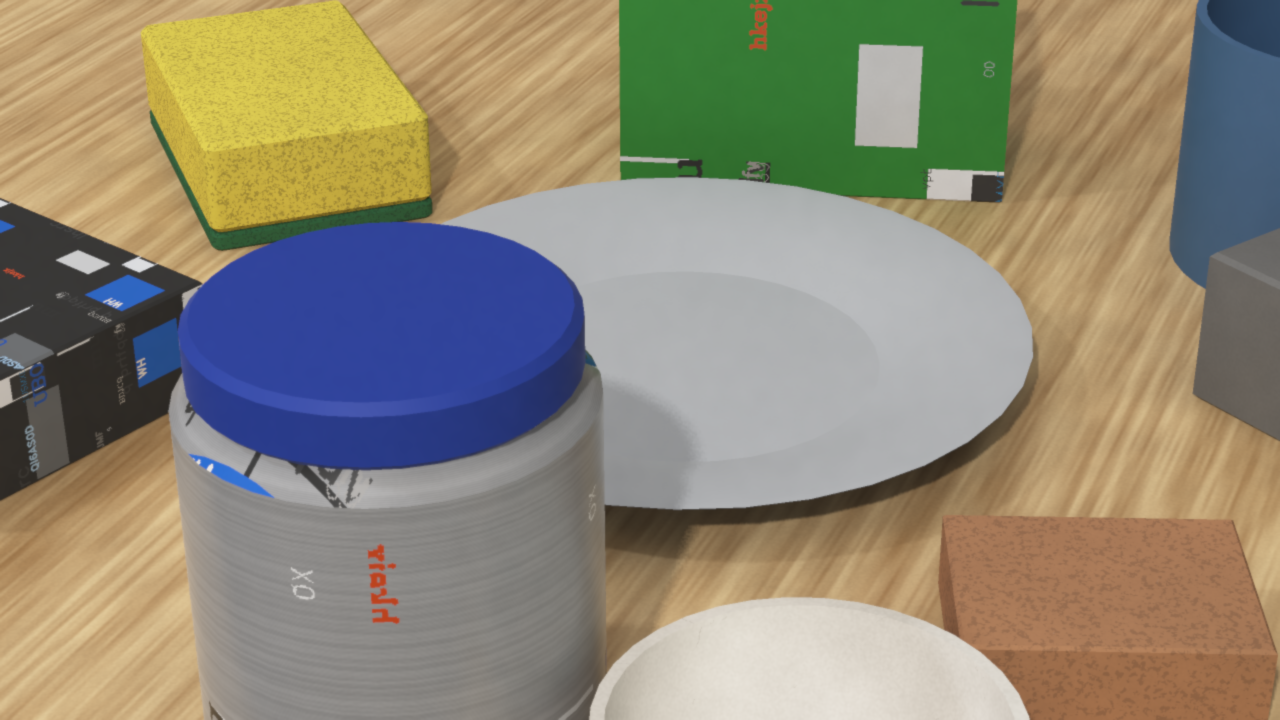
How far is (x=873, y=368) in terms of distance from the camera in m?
0.672

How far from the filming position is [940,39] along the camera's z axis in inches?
29.55

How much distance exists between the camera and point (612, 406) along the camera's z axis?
65.4 cm

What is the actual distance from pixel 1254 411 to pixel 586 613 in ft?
0.778

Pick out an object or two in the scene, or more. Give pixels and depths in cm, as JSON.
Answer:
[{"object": "jar", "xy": [392, 480], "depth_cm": 45.2}, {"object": "plate", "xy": [771, 335], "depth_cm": 68.9}]

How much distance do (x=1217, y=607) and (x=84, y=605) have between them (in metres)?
0.269

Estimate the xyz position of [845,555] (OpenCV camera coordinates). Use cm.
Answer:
(5.1, 4.9, 59.7)

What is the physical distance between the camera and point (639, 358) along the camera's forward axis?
67.8 centimetres

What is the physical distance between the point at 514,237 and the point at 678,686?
246 mm

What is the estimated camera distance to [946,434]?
2.031 feet

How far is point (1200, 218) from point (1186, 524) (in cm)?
17.3

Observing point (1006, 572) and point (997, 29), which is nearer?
point (1006, 572)

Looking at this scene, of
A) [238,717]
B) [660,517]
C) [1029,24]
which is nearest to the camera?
[238,717]

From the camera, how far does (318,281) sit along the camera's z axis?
489 mm

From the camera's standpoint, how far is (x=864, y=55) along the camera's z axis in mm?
756

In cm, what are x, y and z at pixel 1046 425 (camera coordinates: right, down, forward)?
(11.1, 1.8, 65.2)

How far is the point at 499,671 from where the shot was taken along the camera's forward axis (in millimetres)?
478

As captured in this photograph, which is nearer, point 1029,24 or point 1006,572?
point 1006,572
